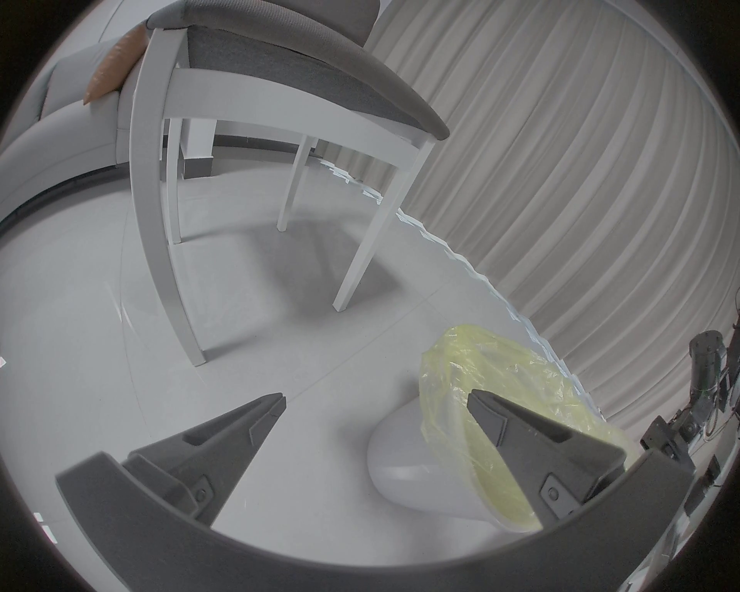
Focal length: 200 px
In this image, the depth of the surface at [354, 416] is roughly 0.342 m.
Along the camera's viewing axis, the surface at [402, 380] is 0.444 m out.
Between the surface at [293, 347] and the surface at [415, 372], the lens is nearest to the surface at [293, 347].
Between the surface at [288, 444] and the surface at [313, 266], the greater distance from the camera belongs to the surface at [313, 266].
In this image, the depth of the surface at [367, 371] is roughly 0.421 m.
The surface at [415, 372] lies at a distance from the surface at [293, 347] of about 0.294 m.
